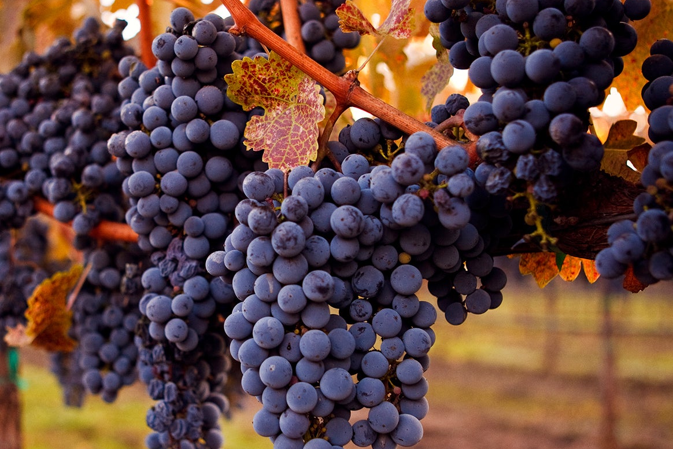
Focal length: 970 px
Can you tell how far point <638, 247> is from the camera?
About 38.8 centimeters from the camera.

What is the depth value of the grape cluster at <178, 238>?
I'd estimate 48.6 centimeters.

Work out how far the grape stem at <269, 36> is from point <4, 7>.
Just about 36.1 centimeters.

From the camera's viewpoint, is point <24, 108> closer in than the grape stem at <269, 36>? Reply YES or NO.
NO

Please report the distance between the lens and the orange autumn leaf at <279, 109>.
Looks like 44.6 centimeters.

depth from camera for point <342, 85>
44.2 centimeters or so.

